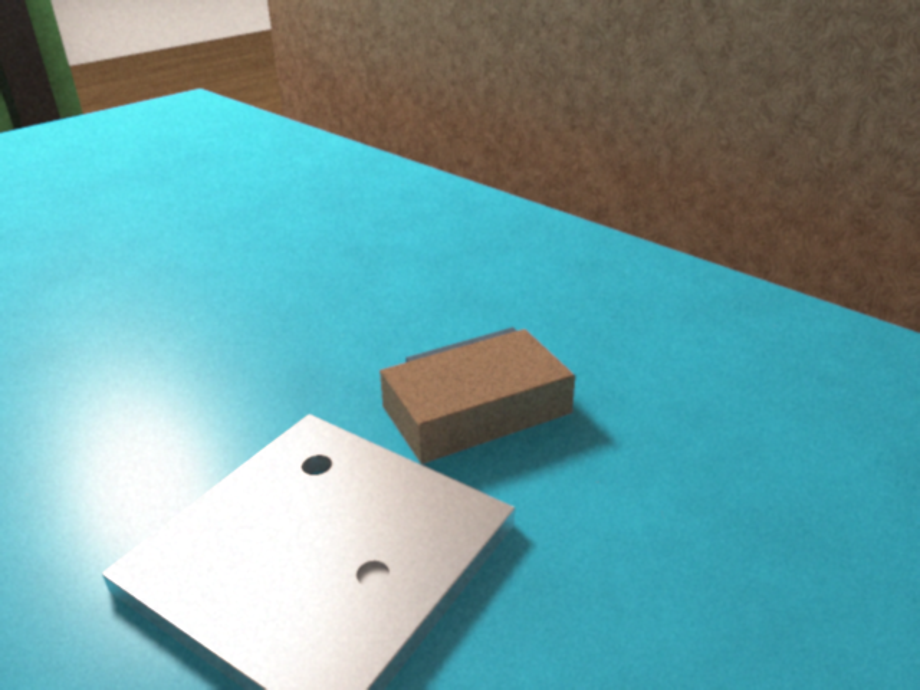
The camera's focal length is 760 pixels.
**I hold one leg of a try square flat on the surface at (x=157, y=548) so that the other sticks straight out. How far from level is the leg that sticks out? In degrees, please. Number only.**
90

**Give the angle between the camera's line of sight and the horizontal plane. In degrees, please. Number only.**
33

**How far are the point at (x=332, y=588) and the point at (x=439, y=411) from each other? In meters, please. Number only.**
0.11

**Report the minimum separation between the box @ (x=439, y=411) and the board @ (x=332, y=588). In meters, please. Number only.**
0.01

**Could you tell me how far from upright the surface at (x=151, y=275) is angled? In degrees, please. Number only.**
90

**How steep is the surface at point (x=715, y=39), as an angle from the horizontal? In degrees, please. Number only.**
90

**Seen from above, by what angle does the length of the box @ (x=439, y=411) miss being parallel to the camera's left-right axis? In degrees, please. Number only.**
26

